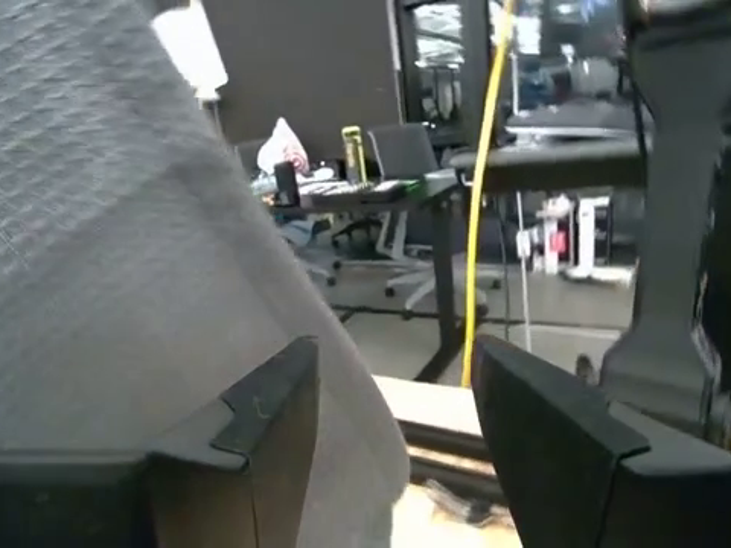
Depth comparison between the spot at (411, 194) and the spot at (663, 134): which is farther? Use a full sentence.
Of the spot at (411, 194) and the spot at (663, 134), the more remote from the camera is the spot at (411, 194).
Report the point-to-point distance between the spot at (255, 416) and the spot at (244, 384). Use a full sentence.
In the real scene, the spot at (255, 416) and the spot at (244, 384) are separated by 1.2 centimetres, point to point.
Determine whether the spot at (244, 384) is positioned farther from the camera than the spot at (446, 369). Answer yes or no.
No
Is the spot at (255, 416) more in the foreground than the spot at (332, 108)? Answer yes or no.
Yes
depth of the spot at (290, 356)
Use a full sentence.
Relative to the camera, the spot at (290, 356) sits at a depth of 9.2 centimetres.
